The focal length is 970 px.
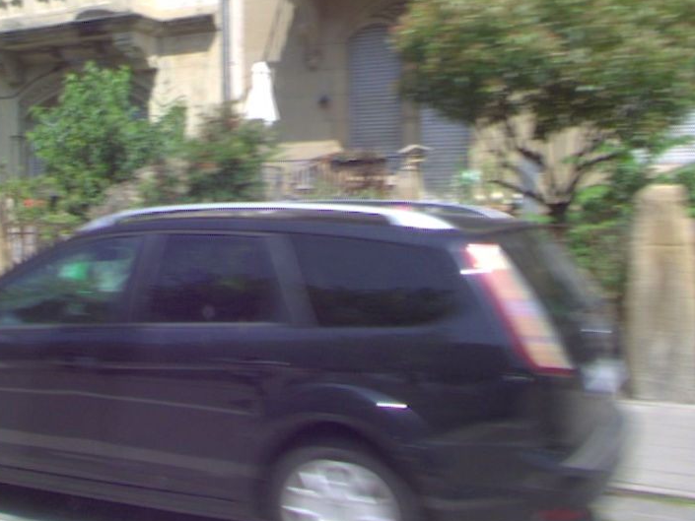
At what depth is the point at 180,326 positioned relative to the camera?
4245mm

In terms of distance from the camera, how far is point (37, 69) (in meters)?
16.8

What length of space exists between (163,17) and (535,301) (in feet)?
42.8

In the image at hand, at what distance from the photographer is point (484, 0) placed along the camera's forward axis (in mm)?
8334

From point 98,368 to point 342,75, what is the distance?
11110 millimetres

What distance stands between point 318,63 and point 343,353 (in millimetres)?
11437

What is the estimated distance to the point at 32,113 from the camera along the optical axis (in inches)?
674

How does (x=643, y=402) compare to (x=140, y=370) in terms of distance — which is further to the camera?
(x=643, y=402)

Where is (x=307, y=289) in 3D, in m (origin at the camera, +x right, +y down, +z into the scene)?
(-0.18, 0.11, 4.05)

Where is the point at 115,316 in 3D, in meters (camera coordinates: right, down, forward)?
(-1.09, 0.26, 4.49)

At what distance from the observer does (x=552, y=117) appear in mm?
8639

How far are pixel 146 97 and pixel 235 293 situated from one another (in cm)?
1262

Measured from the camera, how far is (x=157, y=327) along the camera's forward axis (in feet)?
14.2

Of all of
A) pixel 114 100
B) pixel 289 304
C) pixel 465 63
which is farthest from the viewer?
pixel 114 100

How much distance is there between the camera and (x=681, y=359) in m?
7.55

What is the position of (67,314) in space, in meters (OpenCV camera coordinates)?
(-1.32, 0.25, 4.45)

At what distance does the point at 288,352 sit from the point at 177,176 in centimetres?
587

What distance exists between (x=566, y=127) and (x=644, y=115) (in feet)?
2.91

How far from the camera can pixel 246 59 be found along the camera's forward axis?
50.4 feet

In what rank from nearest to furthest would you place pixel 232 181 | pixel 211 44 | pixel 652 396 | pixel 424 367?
pixel 424 367 → pixel 652 396 → pixel 232 181 → pixel 211 44

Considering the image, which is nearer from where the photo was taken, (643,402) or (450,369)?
(450,369)

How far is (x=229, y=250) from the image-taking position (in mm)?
4358

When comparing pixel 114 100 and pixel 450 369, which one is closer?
pixel 450 369
